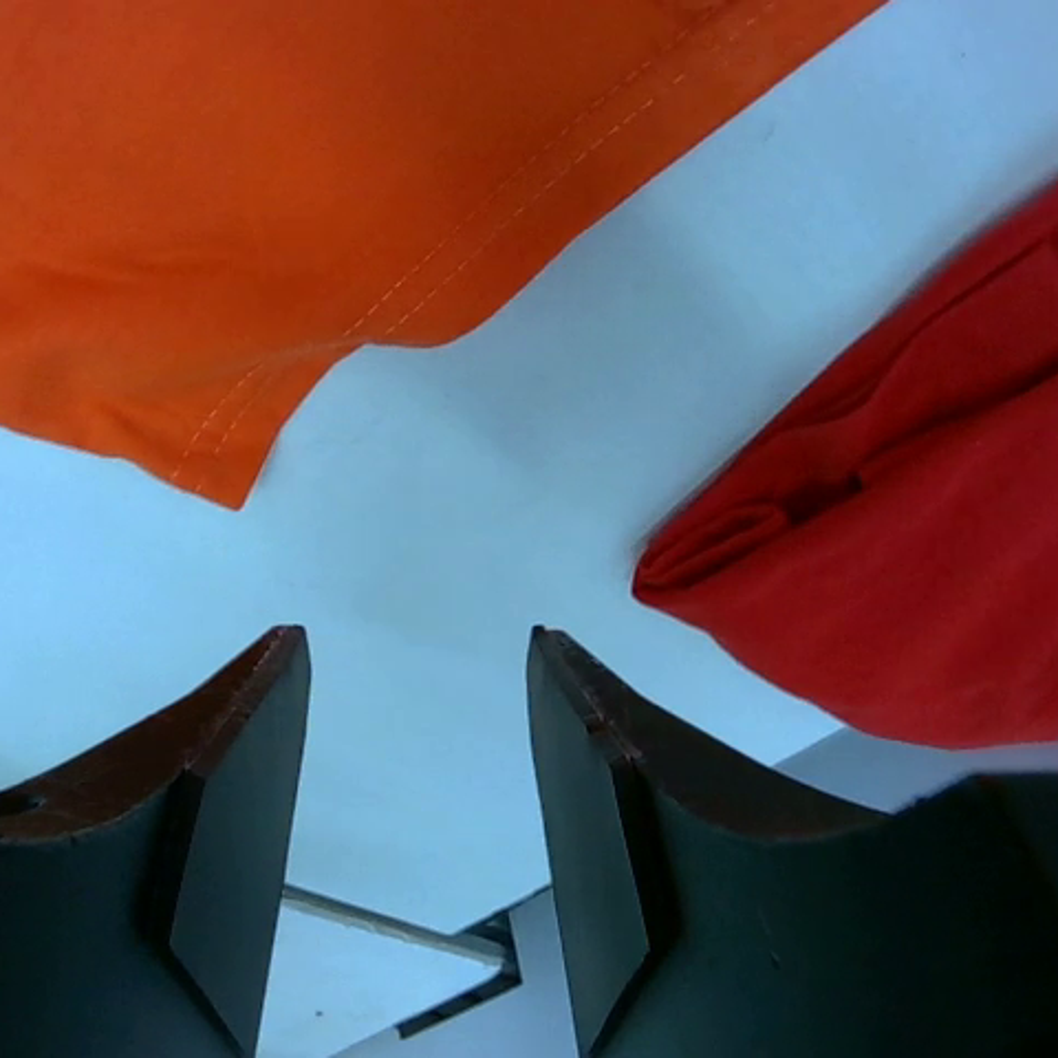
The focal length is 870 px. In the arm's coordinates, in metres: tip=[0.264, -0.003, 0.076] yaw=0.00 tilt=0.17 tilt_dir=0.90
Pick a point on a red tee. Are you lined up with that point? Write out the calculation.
Red tee: pixel (951, 552)
Spot straight below the gripper: (382, 397)
Error right in the picture ≈ 0.142 m
Error up in the picture ≈ -0.038 m
Picture right, in the arm's axes = (cos(yaw), sin(yaw)) = (cos(0.00), sin(0.00)) = (1.000, 0.000)
Picture up, in the arm's axes = (-sin(yaw), cos(yaw)) = (0.000, 1.000)
Move = error right · picture right + error up · picture up = 0.142 · (1.000, 0.000) + (-0.038) · (0.000, 1.000) = (0.142, -0.038) m
Target = tip + move = (0.264, -0.003) + (0.142, -0.038) = (0.406, -0.041) m
Distance to move = √(0.142² + (-0.038)²) = 0.147 m
Lined up (within 0.02 m)? 0.147 ≥ 0.02, so no
